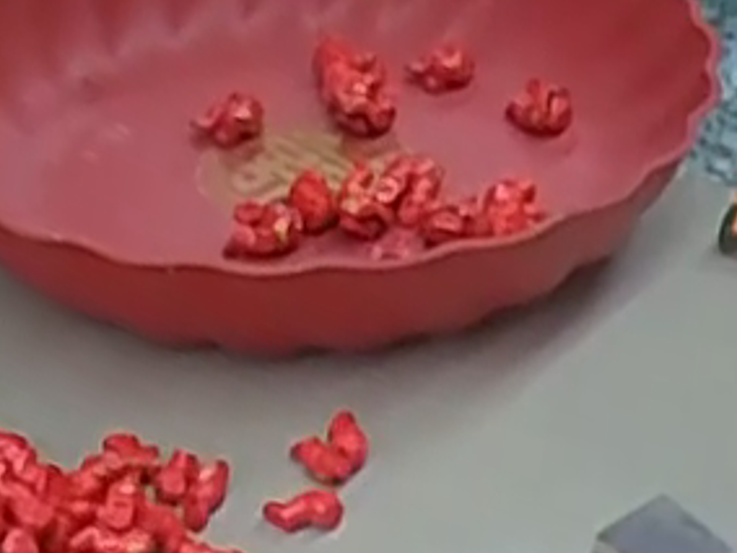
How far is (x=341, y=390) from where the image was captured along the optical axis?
42.4 centimetres

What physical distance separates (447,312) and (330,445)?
0.05 m

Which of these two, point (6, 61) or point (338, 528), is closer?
point (338, 528)

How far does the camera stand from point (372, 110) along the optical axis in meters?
0.54

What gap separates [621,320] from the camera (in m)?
0.46

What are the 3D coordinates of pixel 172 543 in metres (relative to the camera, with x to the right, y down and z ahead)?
(-0.045, 0.062, 0.374)

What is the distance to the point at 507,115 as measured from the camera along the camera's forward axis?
55.2 centimetres

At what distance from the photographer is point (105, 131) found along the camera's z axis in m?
0.55

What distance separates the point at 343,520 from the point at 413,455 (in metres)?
0.03

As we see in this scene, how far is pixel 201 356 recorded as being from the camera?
0.43 meters

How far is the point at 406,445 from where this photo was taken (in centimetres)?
41.2

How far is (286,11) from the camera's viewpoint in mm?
603

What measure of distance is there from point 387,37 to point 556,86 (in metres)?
0.07

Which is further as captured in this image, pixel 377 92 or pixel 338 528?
pixel 377 92

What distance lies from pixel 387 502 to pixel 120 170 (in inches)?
7.44

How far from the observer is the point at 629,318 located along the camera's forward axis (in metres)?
0.46

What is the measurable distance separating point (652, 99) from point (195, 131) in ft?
0.50

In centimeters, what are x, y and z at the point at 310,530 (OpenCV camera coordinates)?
(-1.4, 6.1, 38.7)

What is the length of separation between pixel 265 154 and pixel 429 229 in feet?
0.25

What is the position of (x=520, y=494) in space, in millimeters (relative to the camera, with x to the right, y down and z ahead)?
(38, 54, 399)
